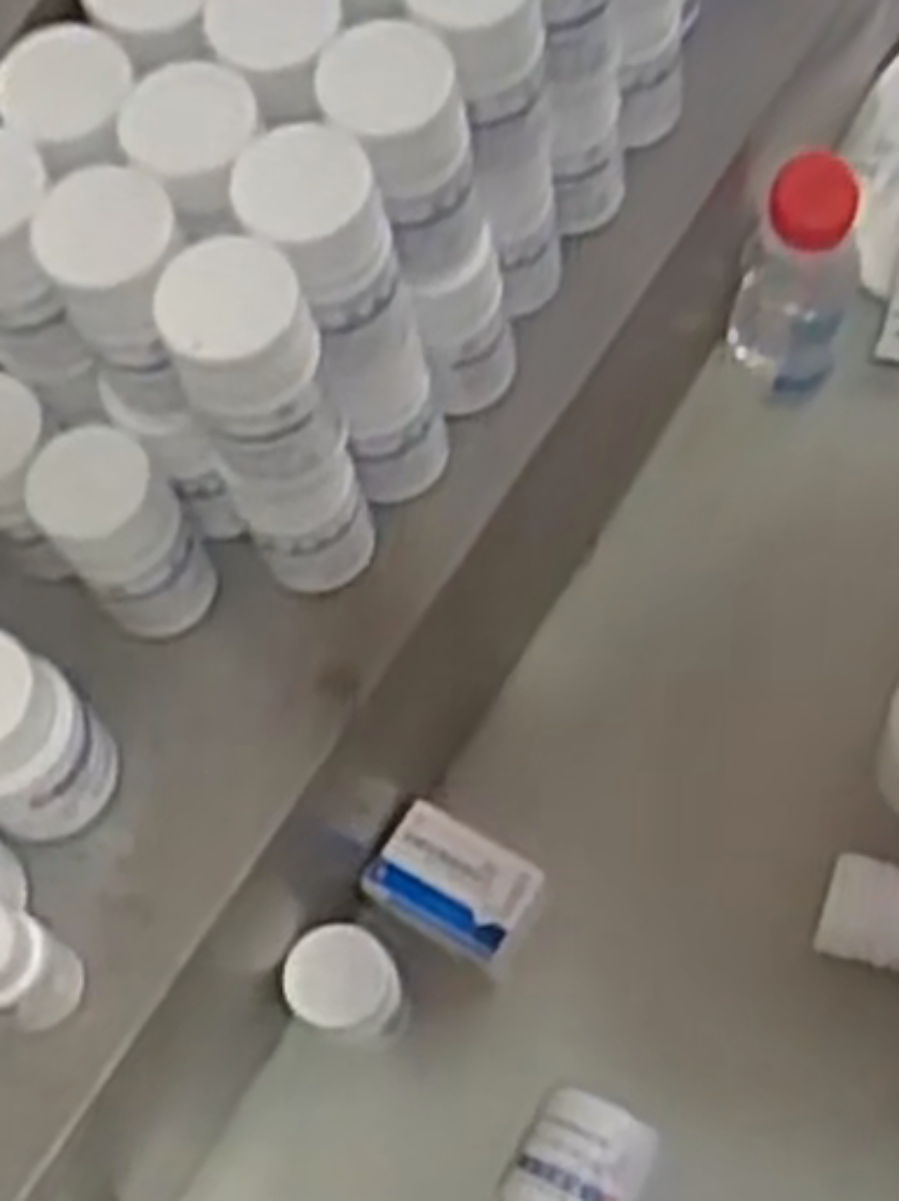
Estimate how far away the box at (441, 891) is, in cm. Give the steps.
Opposite edges: (381, 842), (523, 927)
Actual span ≈ 5.4 cm
Span in the image = √((523 − 381)² + (927 − 842)²) = 165 px
Focal length ≈ 1800 px
Depth = focal length × actual span / span in the image = 1800 × 5.4 / 165 = 58.9 cm
